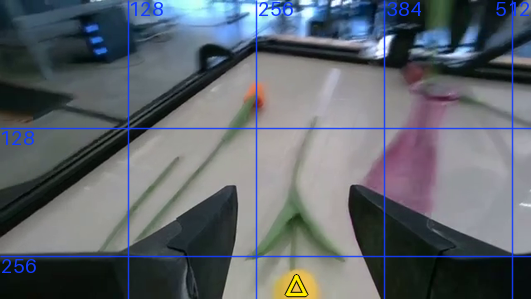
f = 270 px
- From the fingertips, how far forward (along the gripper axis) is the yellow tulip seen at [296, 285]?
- It's 6.4cm.
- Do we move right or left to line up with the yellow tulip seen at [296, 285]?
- Right, that's it.
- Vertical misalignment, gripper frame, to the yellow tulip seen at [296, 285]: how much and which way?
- Should be 11.2cm down.
